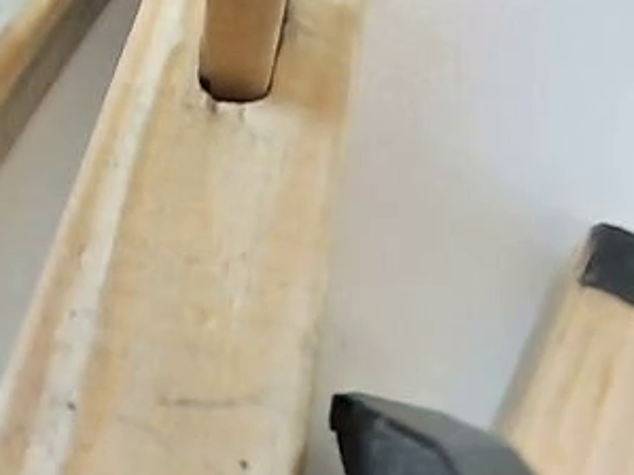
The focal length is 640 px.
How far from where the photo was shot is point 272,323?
0.291 feet

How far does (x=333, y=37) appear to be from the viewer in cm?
12.2

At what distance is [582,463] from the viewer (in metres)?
0.102

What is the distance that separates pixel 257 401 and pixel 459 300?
2.34 inches

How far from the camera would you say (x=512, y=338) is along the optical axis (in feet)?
0.423

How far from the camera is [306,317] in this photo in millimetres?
91

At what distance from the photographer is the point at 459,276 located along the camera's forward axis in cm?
13.4

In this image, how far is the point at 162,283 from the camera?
0.087 meters

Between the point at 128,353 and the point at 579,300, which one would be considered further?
the point at 579,300

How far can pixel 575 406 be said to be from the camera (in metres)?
0.108

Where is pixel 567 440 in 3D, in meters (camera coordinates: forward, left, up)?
(0.104, -0.037, -0.031)

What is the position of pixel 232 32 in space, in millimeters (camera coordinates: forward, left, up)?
(101, 13, 29)

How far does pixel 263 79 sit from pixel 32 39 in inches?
1.68

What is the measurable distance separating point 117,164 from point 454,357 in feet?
0.226

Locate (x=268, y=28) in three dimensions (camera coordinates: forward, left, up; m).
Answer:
(0.102, 0.008, 0.030)

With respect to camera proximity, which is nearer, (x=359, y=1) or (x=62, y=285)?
(x=62, y=285)

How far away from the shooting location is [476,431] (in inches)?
3.06

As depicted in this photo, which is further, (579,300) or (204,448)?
(579,300)

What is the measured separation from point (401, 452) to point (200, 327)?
0.099 feet

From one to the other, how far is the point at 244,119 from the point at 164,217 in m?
0.023

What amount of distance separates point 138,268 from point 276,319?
2.0 centimetres
